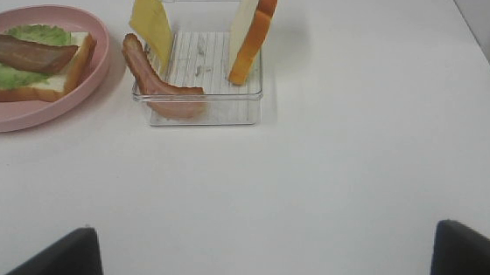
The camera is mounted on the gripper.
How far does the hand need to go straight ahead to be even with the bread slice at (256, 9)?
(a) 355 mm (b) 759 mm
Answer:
(a) 355 mm
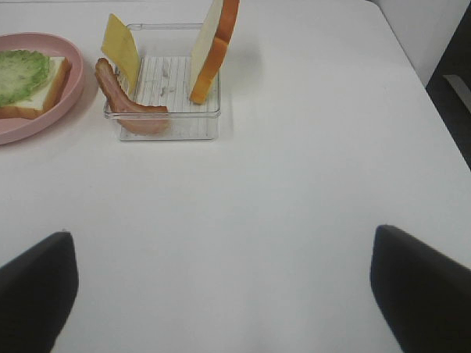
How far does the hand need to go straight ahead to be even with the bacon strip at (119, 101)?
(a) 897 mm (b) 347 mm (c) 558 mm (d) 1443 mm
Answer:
(b) 347 mm
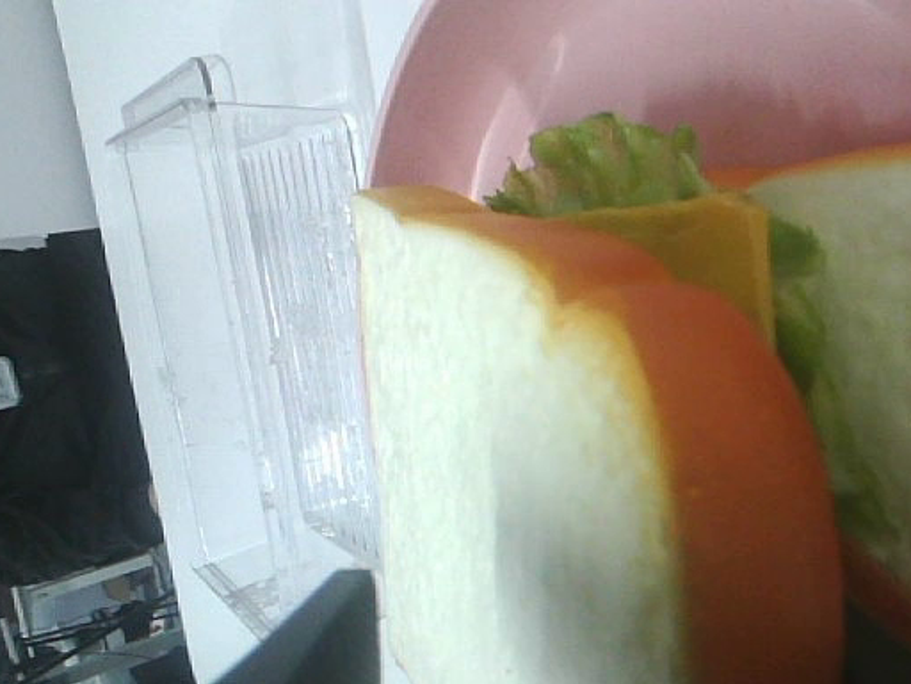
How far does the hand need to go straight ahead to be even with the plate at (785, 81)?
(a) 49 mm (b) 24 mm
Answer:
(a) 49 mm
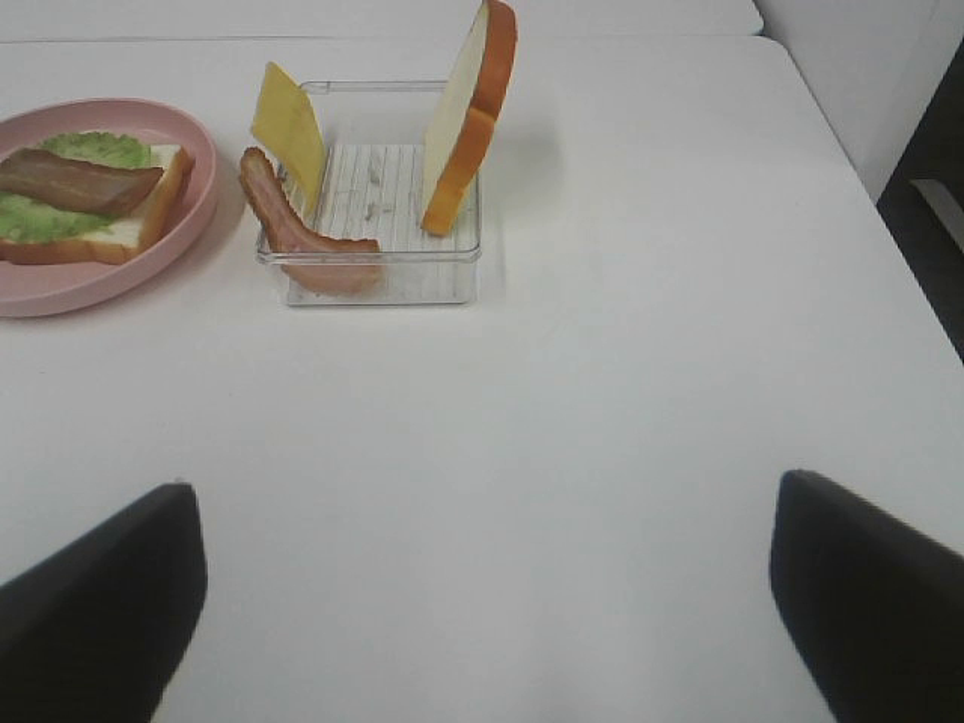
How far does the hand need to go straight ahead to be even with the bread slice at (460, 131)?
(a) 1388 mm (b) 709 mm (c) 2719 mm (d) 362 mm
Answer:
(d) 362 mm
